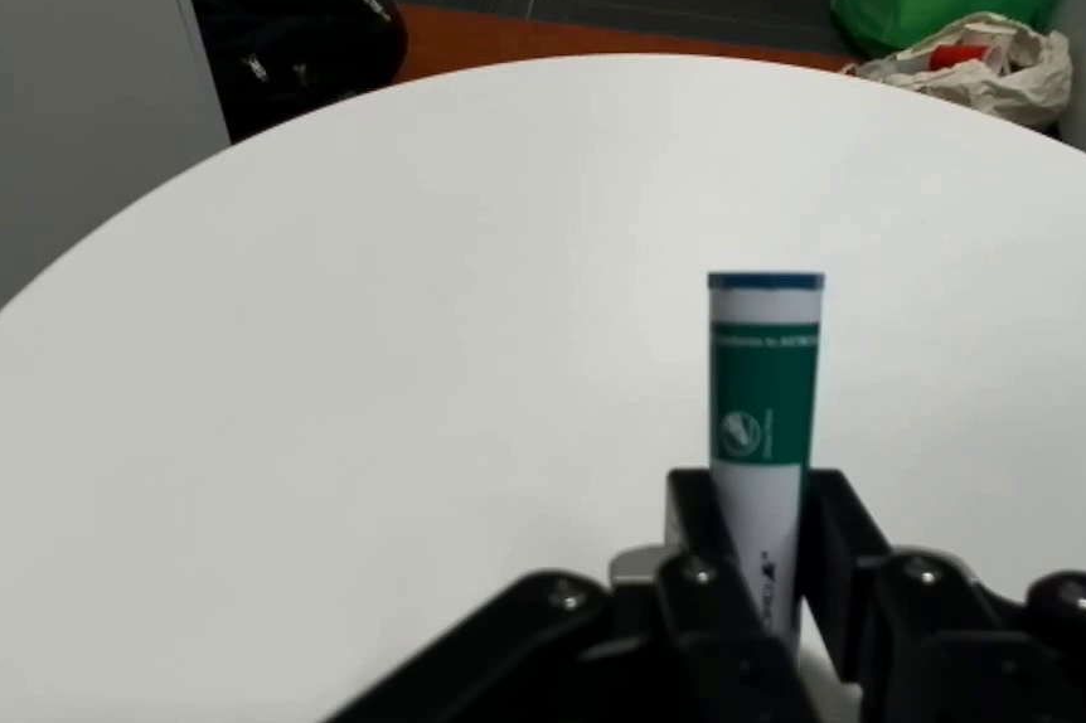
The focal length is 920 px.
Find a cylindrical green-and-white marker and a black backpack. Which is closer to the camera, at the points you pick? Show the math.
Cylindrical green-and-white marker: pixel (765, 304), depth ≈ 15.2 cm
Black backpack: pixel (301, 30), depth ≈ 139.5 cm
Compare the depths: 15.2 < 139.5
Answer: cylindrical green-and-white marker
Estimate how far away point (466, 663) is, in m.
0.107
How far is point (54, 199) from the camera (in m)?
1.085
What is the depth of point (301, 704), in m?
0.269
